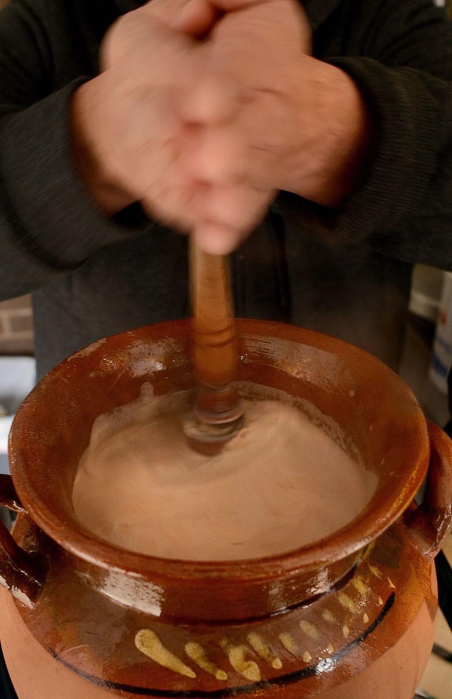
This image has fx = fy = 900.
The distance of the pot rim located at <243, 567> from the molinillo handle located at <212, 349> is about 15.8 cm.
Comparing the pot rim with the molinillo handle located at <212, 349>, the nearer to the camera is the pot rim.
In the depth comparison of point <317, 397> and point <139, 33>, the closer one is point <139, 33>.
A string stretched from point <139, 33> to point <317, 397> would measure 25.2 cm.
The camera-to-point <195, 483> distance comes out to 55.5 cm.
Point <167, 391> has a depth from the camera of 61.7 cm.
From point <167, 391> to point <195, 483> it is 8.5 cm.
